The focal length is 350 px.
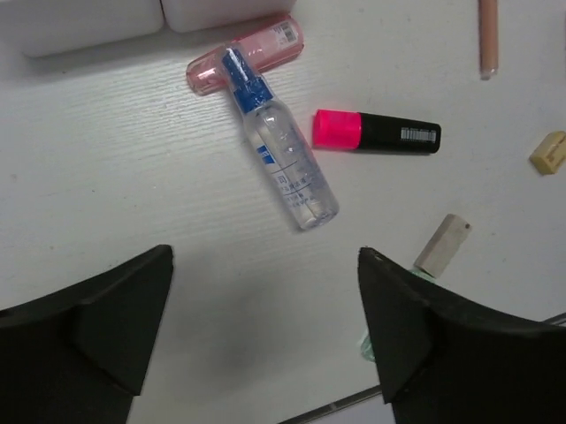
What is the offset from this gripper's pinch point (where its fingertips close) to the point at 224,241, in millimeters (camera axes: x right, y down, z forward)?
(-33, 3, 107)

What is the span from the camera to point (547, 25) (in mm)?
300

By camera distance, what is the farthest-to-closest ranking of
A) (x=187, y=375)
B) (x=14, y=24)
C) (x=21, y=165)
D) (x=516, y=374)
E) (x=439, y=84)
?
1. (x=439, y=84)
2. (x=187, y=375)
3. (x=21, y=165)
4. (x=14, y=24)
5. (x=516, y=374)

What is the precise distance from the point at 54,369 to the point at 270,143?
0.583 ft

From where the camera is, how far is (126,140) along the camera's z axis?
0.233 m

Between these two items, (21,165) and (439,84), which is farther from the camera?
(439,84)

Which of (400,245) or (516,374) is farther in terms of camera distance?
(400,245)

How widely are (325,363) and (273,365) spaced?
0.146 feet

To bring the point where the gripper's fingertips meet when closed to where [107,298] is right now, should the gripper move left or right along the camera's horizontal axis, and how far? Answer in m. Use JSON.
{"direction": "left", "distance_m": 0.041}

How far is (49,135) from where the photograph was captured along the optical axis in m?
0.223

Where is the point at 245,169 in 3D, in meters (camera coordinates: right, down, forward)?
(-0.022, -0.034, 0.254)

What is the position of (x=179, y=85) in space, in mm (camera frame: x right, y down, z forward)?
(-66, -89, 237)

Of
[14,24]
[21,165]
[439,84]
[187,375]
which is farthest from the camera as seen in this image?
[439,84]

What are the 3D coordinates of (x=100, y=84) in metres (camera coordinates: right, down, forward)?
(-0.116, -0.086, 0.226)

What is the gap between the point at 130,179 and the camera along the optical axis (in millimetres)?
237

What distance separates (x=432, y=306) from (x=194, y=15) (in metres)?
0.212

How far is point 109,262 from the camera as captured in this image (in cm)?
24.0

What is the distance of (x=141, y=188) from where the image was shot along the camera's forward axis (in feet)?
0.785

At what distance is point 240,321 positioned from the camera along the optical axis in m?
0.266

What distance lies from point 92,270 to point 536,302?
39.3cm

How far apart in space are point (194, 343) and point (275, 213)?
0.115 metres

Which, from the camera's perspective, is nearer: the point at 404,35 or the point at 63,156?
the point at 63,156

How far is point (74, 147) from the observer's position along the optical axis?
22.7cm

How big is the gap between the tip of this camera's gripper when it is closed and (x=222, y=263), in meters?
0.115

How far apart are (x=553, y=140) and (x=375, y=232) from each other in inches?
7.27

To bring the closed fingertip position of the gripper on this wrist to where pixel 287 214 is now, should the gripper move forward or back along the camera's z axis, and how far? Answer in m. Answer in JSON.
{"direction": "forward", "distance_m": 0.116}

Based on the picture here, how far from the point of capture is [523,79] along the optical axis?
30.1 cm
